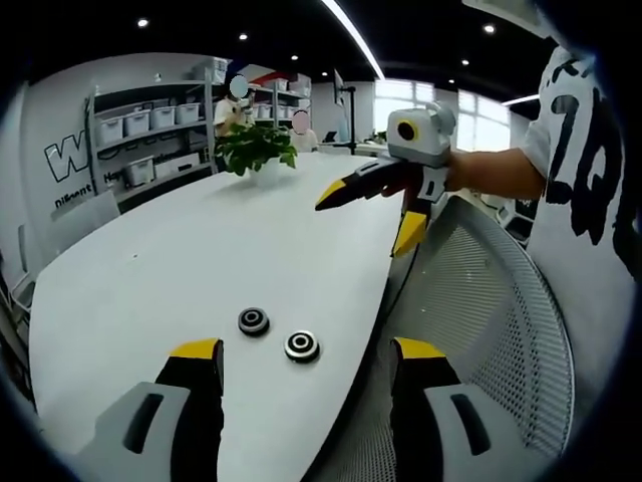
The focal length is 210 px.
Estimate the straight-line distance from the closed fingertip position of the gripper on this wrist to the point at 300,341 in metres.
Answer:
0.140

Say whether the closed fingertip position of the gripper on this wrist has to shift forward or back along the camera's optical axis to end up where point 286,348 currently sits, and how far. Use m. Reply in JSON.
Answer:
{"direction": "forward", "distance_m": 0.116}

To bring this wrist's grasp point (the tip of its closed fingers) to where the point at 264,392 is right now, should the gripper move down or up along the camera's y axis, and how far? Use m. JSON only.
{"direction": "down", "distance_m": 0.110}

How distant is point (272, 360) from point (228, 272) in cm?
21.0

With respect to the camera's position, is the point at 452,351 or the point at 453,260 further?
the point at 453,260

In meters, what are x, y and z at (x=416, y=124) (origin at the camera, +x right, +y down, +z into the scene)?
(0.109, -0.131, 0.185)

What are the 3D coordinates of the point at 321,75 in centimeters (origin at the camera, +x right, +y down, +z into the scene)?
(13.3, -421.2, 408.2)

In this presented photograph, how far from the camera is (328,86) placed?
4.211 meters

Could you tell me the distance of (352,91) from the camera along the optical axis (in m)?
1.661

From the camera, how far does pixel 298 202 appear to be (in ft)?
2.312

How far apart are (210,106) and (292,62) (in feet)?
9.508

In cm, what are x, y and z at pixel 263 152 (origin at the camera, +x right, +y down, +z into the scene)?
(-21.8, -38.0, 79.8)

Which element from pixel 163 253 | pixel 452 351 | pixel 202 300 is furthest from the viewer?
pixel 163 253

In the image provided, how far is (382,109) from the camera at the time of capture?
166.11 inches

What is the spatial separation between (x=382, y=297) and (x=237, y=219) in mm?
467

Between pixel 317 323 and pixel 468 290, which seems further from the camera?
pixel 317 323

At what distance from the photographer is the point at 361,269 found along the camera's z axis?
389mm

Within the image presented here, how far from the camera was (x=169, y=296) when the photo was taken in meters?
0.317

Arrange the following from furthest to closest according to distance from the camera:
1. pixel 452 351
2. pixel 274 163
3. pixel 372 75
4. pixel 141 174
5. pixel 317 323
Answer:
pixel 372 75 > pixel 141 174 > pixel 274 163 > pixel 317 323 > pixel 452 351

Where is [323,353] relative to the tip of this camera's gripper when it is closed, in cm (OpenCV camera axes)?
(0.6, 7.9, 12.7)

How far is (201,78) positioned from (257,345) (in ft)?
9.346

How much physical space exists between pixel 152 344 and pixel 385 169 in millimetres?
416

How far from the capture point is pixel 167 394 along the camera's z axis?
0.156 feet

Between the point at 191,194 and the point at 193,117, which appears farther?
the point at 193,117

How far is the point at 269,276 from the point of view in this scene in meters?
0.374

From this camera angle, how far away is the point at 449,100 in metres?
3.403

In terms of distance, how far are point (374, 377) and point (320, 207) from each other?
22.3cm
